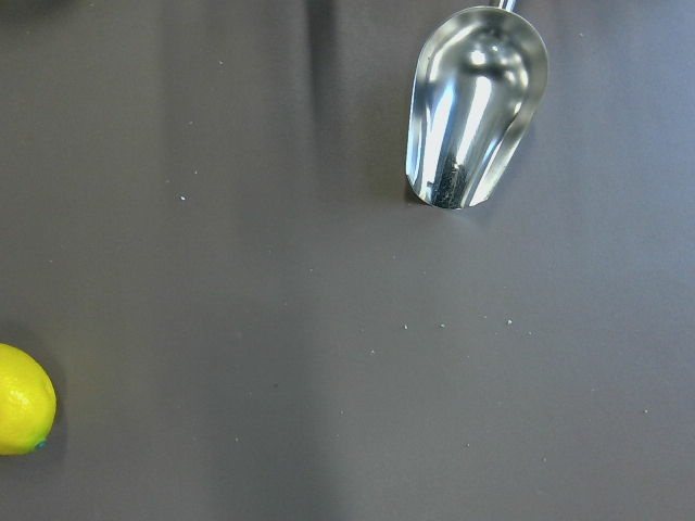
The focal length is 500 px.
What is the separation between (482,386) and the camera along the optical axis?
0.389m

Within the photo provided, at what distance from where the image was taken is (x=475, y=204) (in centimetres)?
40.4

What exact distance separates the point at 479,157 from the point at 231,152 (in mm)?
198

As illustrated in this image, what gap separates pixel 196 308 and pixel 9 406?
139 millimetres

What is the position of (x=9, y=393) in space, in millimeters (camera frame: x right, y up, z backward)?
(-234, -93, -344)

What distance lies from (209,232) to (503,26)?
278 mm

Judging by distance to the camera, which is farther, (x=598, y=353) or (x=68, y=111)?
(x=68, y=111)

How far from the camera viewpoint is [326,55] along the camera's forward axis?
419 mm

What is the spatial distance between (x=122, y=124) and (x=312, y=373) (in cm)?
25.7

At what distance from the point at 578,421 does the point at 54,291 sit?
42.3 cm

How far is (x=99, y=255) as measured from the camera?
0.403 metres

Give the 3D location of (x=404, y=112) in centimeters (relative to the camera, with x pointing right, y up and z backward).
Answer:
(4.6, 12.1, -41.3)

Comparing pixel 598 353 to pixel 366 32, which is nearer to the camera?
pixel 598 353

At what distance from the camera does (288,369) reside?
1.286ft

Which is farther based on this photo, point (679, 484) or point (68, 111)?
point (68, 111)

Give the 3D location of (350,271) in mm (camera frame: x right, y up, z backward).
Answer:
(1, -10, -400)

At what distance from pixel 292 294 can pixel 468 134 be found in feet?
0.609

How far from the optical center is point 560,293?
396mm

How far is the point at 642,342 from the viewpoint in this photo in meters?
0.390

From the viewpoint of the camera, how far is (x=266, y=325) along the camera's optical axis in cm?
39.6

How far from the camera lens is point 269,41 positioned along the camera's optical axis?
1.382ft
